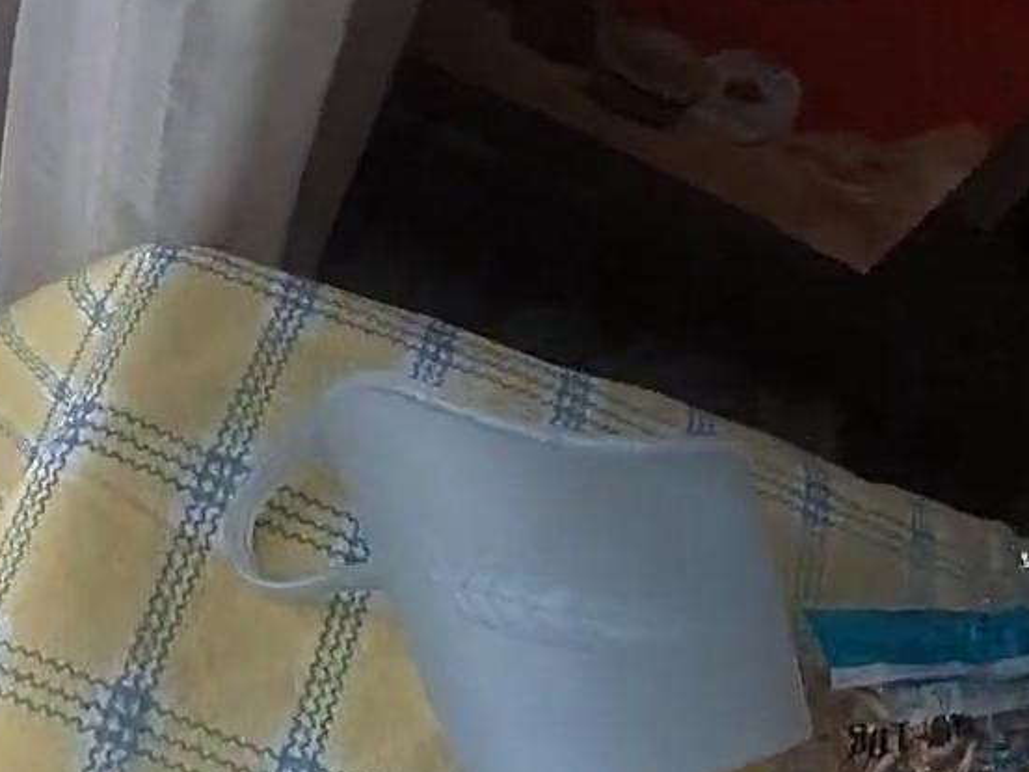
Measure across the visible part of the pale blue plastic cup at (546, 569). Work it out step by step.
Actual size ≈ 7.8 cm
Edge pixels: (357, 376), (741, 768)
Size in pixels = √((741 - 357)² + (768 - 376)²) = 549 px
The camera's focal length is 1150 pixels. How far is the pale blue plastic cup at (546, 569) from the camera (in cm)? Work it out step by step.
Depth = focal length × actual size / size in pixels = 1150 × 7.8 / 549 = 16.3 cm
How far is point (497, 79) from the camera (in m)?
0.52
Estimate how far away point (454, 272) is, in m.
0.57
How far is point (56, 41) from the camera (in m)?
0.21
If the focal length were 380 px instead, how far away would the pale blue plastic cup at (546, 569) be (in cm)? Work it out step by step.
Depth = focal length × actual size / size in pixels = 380 × 7.8 / 549 = 5.4 cm
